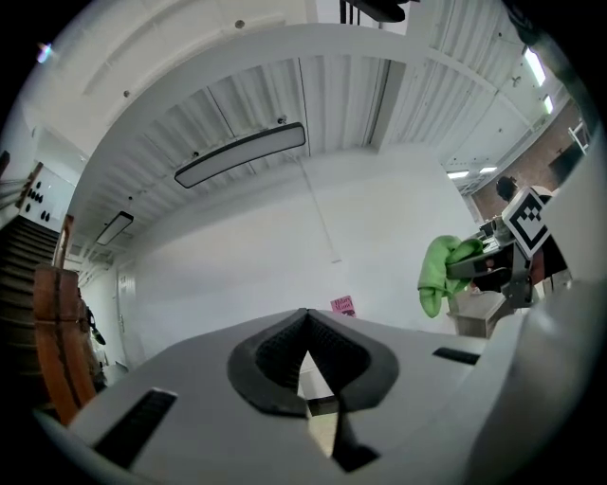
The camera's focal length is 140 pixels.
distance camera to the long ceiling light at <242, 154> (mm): 982
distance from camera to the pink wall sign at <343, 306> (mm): 984
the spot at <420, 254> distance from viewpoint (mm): 1168
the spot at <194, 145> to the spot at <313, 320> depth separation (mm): 921
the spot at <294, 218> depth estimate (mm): 1382
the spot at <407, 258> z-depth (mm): 1171
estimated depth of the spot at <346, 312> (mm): 971
